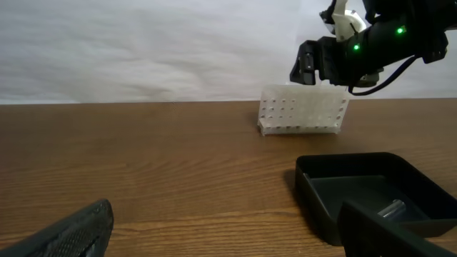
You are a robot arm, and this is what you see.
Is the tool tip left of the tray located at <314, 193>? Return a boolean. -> True
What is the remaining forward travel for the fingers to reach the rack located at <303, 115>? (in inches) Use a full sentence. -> Projected onto the approach axis, the distance from the fingertips to the rack located at <303, 115> comes to 15.5 inches.
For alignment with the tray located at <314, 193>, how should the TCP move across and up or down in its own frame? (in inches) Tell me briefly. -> The gripper should go 4.3 inches right and 5.3 inches down.
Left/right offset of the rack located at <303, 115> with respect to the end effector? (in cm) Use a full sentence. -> Lining my fingers up with the rack located at <303, 115> takes a sideways move of 14.6 centimetres right.
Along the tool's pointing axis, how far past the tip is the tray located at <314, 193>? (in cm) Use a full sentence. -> Along the tool axis, the tray located at <314, 193> sits beyond the tool tip by 16.9 centimetres.
